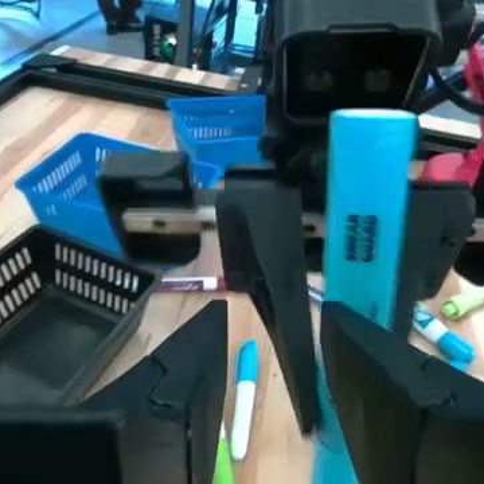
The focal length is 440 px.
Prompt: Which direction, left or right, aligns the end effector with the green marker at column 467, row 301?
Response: right

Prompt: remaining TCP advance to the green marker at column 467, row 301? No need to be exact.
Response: ~10 inches

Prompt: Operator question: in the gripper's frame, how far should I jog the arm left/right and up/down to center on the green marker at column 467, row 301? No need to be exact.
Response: 8 inches to the right; 5 inches down

